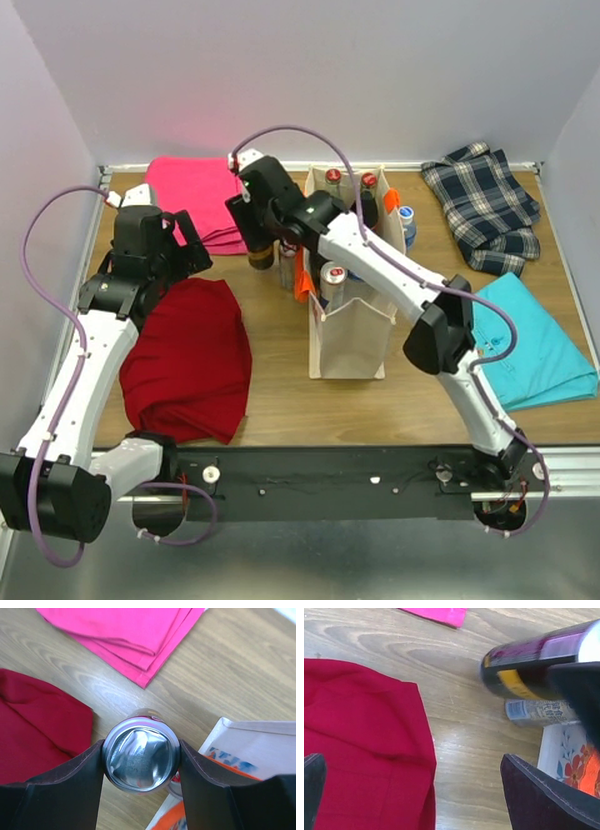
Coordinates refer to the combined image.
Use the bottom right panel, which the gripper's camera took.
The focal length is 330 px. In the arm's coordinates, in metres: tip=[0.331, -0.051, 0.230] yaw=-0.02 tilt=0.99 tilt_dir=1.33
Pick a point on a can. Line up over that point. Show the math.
Can: pixel (536, 667)
Going straight down, the gripper lands at: (361, 754)
Offset right in the picture ≈ 0.120 m
Offset up in the picture ≈ 0.068 m
Picture right, in the arm's axes = (cos(yaw), sin(yaw)) = (cos(-0.02), sin(-0.02)) = (1.000, -0.020)
Picture up, in the arm's axes = (-sin(yaw), cos(yaw)) = (0.020, 1.000)
Move = offset right · picture right + offset up · picture up = 0.120 · (1.000, -0.020) + 0.068 · (0.020, 1.000) = (0.121, 0.066) m
New position = tip + move = (0.331, -0.051) + (0.121, 0.066) = (0.452, 0.015) m
Distance to move = √(0.121² + 0.066²) = 0.138 m
Lined up before moving (within 0.02 m)? 0.138 ≥ 0.02, so no
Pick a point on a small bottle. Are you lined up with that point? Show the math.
Small bottle: pixel (536, 711)
Going straight down, the gripper lands at: (361, 754)
Offset right in the picture ≈ 0.180 m
Offset up in the picture ≈ 0.044 m
Picture right, in the arm's axes = (cos(yaw), sin(yaw)) = (cos(-0.02), sin(-0.02)) = (1.000, -0.020)
Picture up, in the arm's axes = (-sin(yaw), cos(yaw)) = (0.020, 1.000)
Move = offset right · picture right + offset up · picture up = 0.180 · (1.000, -0.020) + 0.044 · (0.020, 1.000) = (0.181, 0.040) m
New position = tip + move = (0.331, -0.051) + (0.181, 0.040) = (0.512, -0.011) m
Distance to move = √(0.181² + 0.040²) = 0.185 m
Lined up (within 0.02 m)? 0.185 ≥ 0.02, so no
